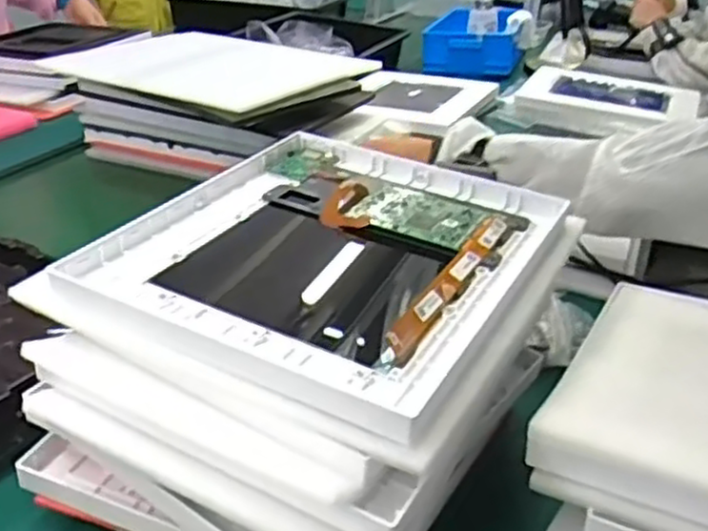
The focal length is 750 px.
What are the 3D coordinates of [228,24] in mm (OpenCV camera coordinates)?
(-339, -649, 2009)

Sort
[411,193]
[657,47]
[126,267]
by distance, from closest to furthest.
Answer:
[126,267] → [411,193] → [657,47]

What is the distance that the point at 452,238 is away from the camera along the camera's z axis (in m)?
0.552

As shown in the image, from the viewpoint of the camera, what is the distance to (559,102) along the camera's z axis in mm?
1337

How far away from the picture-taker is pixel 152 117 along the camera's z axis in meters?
1.069

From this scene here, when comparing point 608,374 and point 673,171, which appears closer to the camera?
point 608,374

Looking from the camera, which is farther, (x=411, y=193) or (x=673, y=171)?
(x=673, y=171)

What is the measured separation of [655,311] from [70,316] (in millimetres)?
437

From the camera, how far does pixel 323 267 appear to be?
1.261 m

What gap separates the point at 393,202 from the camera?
1.933ft

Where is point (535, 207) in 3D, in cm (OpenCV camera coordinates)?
(14.5, -4.7, 61.1)

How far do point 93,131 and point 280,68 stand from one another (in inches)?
11.81

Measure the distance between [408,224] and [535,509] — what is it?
0.710 ft

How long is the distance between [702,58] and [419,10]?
1.038m

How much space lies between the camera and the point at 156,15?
2488mm

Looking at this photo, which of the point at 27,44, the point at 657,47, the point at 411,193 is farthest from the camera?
the point at 657,47

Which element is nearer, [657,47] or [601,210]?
[601,210]

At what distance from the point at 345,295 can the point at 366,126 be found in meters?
0.297

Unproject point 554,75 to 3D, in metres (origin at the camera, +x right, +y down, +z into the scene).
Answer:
(0.392, -0.373, 1.504)

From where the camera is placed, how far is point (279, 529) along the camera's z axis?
39.0 cm

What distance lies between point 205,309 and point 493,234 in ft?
0.745

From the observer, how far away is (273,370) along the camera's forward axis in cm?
40.6

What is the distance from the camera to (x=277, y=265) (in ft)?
4.219
